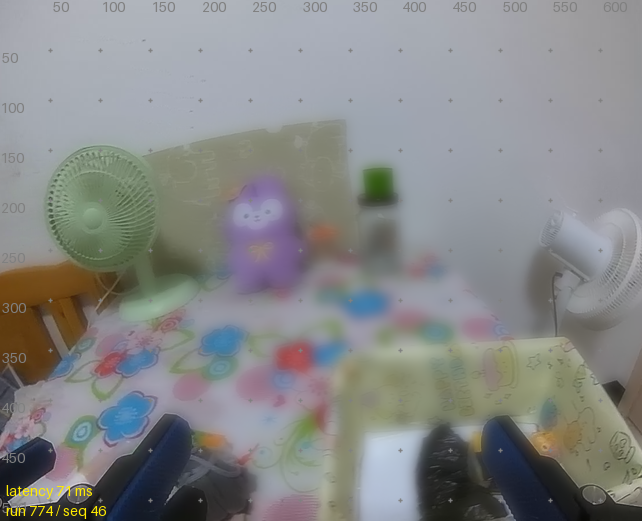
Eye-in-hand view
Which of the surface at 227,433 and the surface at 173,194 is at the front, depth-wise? surface at 227,433
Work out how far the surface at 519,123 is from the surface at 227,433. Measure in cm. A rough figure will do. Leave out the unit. 82
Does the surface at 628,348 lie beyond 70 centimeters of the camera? Yes
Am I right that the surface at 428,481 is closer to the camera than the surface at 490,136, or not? Yes
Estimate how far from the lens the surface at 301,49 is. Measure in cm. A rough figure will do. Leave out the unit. 62
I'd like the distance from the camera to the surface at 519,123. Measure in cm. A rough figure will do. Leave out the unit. 68
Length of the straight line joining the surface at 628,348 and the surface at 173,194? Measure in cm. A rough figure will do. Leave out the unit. 153
